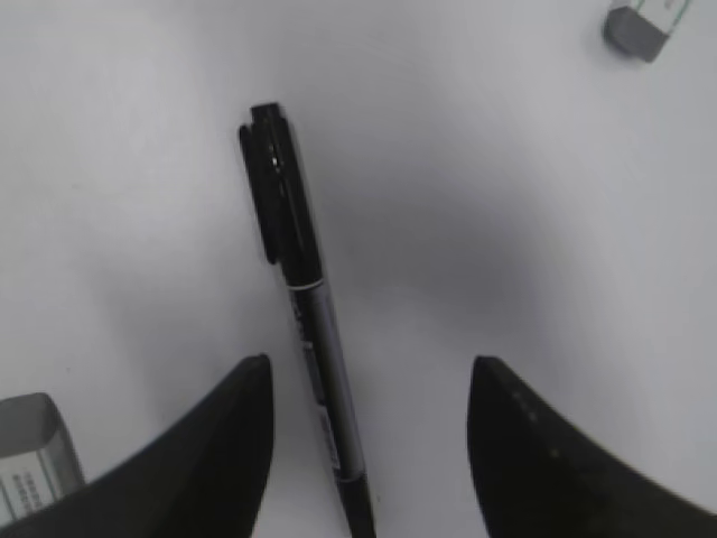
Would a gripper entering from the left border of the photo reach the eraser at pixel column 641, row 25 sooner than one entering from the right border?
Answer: no
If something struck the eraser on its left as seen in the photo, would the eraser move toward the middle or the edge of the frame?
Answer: the edge
